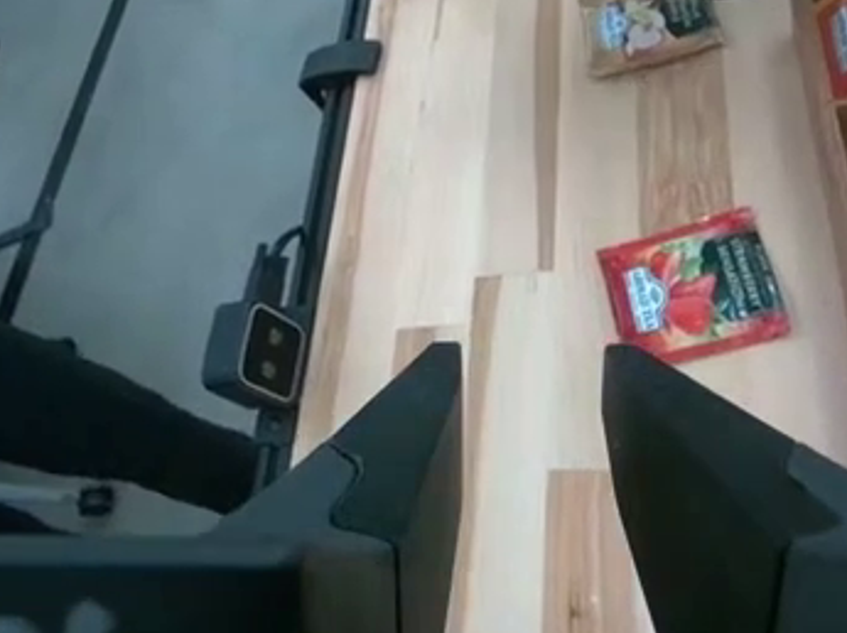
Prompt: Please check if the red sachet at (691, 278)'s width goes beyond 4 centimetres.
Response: yes

